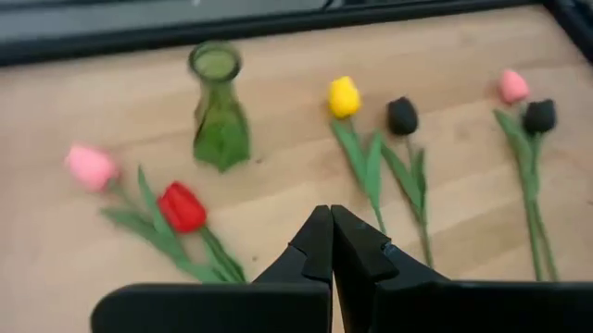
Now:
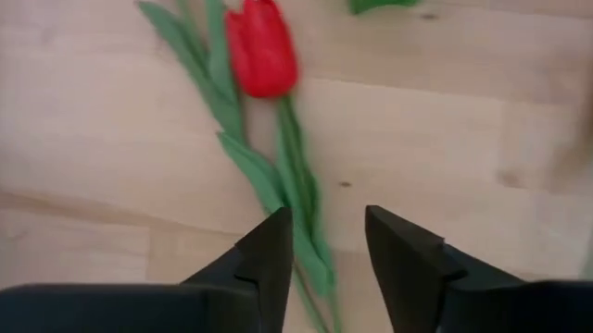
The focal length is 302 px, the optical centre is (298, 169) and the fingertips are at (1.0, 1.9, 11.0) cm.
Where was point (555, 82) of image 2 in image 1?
[330, 167]
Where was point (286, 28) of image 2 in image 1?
[192, 193]
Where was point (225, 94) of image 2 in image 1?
[168, 238]
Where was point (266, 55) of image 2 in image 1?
[185, 209]
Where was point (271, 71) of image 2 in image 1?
[191, 216]
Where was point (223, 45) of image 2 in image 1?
[159, 214]
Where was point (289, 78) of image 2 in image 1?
[202, 216]
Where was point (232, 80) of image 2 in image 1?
[170, 229]
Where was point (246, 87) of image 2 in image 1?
[180, 230]
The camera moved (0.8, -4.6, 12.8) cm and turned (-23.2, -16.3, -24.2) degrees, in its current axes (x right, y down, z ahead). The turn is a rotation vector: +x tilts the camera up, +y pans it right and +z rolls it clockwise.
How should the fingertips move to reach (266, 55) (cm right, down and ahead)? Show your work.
Same point in image 1: (185, 209)
Lens distortion: small
Corrected for the turn = (185, 209) rotated by (23.2, 16.3, 24.2) degrees = (291, 56)
Shift in x = 291 - 266 = 25 px
Pixels from centre = 291 - 298 = -7 px
Depth = (focal length · move right - pixels from centre · move ahead) / shift = (302 · 0.8 - (-7) · 12.8) / 25 = (241.6 - (-89.6)) / 25 = 331.2 / 25 = 13.2 cm
Right of the camera = (x - centre x) · depth / focal length = (266 - 298) · 13.2 / 302 = -1.4 cm
Down from the camera = (y - centre y) · depth / focal length = (55 - 169) · 13.2 / 302 = -5.0 cm
Offset = (right, down, depth) - fingertips = (-1.4, -5.0, 13.2) - (1.0, 1.9, 11.0) = (-2.4, -6.9, 2.2) cm
Between the fingers? no
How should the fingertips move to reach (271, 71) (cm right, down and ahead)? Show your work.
Same point in image 1: (191, 216)
Lens distortion: small
Corrected for the turn = (191, 216) rotated by (23.2, 16.3, 24.2) degrees = (293, 65)
Shift in x = 293 - 271 = 22 px
Pixels from centre = 293 - 298 = -5 px
Depth = (focal length · move right - pixels from centre · move ahead) / shift = (302 · 0.8 - (-5) · 12.8) / 22 = (241.6 - (-64)) / 22 = 305.6 / 22 = 13.9 cm
Right of the camera = (x - centre x) · depth / focal length = (271 - 298) · 13.9 / 302 = -1.2 cm
Down from the camera = (y - centre y) · depth / focal length = (71 - 169) · 13.9 / 302 = -4.5 cm
Offset = (right, down, depth) - fingertips = (-1.2, -4.5, 13.9) - (1.0, 1.9, 11.0) = (-2.2, -6.4, 2.9) cm
Between the fingers? no
